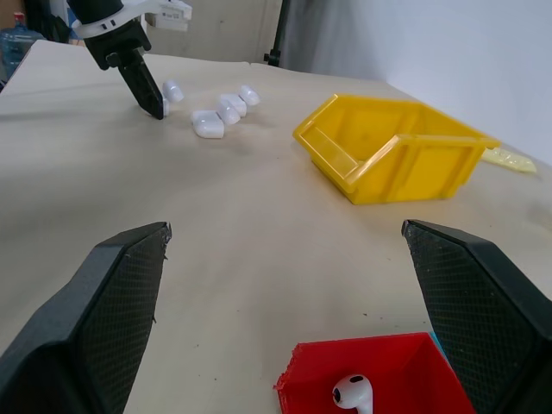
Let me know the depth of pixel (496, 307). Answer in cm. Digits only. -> 6.4
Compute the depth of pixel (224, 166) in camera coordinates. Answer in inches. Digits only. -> 13.5
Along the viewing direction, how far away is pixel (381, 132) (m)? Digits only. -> 0.413
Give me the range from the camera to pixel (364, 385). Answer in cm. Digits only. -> 15.6
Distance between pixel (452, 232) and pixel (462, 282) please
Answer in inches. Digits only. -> 0.6
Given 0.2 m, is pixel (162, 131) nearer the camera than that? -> No
